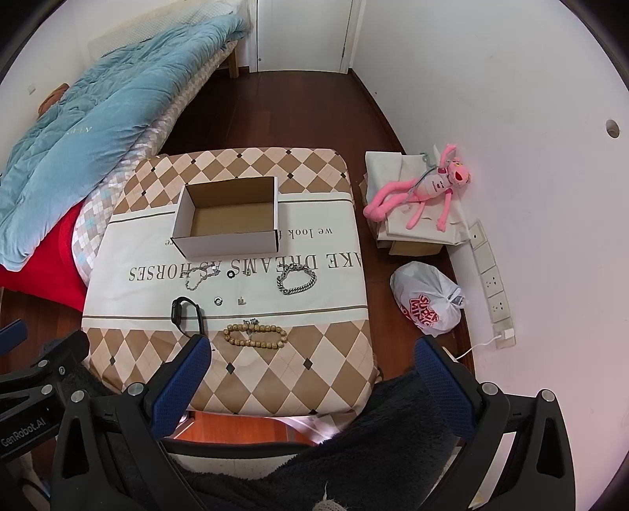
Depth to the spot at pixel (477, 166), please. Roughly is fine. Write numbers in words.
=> sixty-five centimetres
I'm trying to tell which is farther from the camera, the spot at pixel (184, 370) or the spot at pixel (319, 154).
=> the spot at pixel (319, 154)
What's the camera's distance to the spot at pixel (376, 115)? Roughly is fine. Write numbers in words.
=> one hundred forty-two centimetres
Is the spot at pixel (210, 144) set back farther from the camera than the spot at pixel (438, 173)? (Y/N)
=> Y
